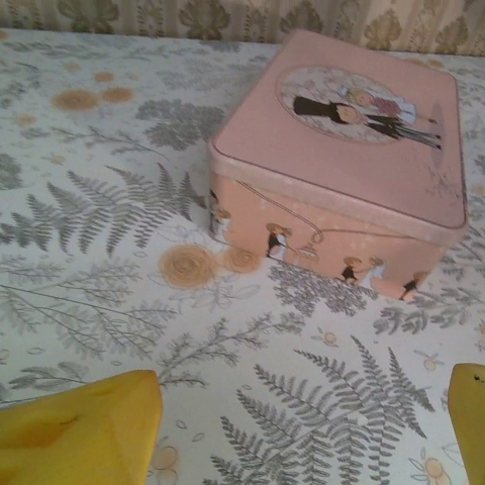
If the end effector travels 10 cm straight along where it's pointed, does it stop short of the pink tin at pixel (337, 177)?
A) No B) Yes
B
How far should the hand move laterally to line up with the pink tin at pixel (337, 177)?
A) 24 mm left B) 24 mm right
B
